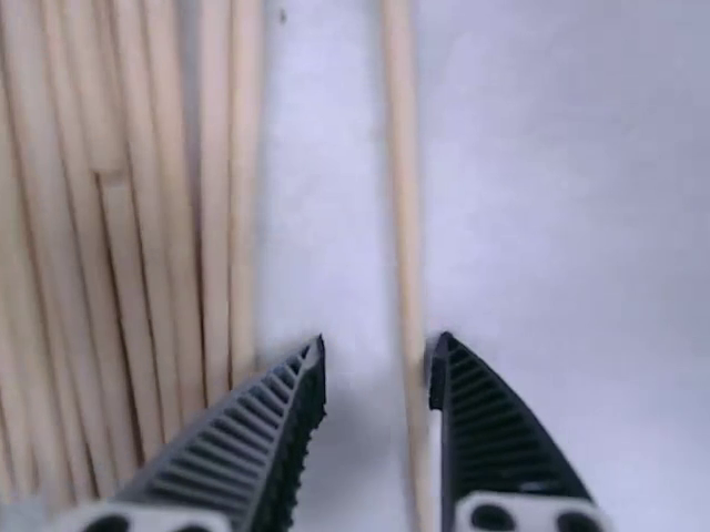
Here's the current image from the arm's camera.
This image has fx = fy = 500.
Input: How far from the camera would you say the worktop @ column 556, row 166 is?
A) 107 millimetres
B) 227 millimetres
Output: A)
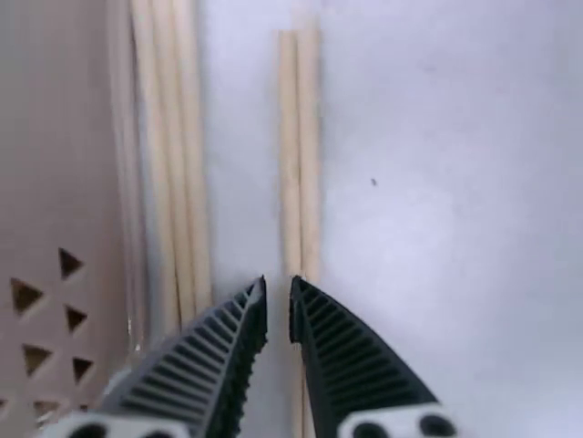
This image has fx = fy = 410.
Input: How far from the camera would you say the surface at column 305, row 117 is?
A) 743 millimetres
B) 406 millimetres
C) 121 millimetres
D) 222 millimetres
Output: C)
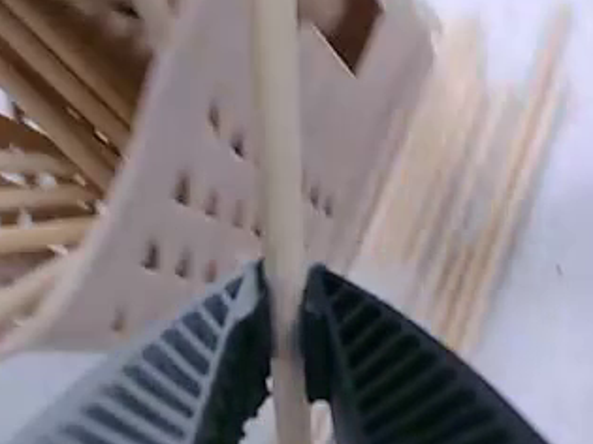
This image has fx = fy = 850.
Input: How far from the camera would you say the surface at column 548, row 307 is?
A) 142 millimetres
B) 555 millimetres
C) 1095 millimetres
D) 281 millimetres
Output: D)
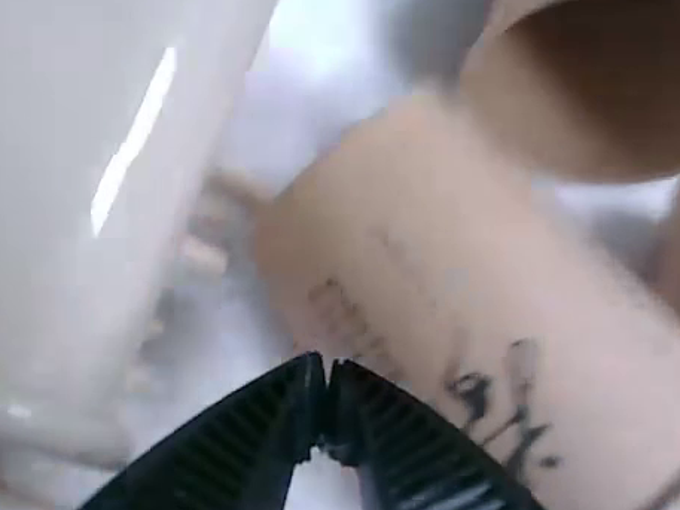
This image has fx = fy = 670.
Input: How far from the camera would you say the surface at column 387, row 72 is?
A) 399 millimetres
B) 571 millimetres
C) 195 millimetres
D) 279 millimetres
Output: C)
